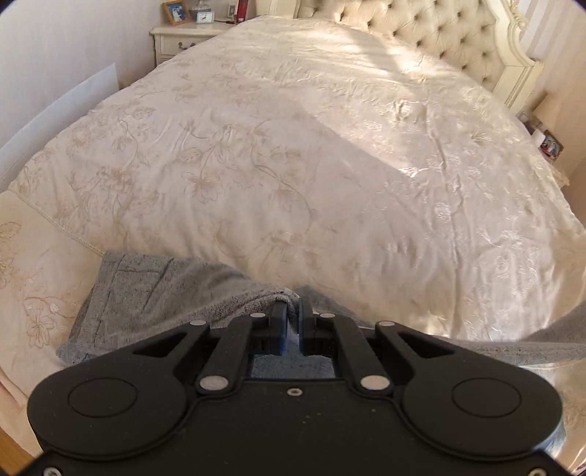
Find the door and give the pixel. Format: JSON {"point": null}
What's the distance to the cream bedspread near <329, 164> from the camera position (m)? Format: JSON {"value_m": 0.50}
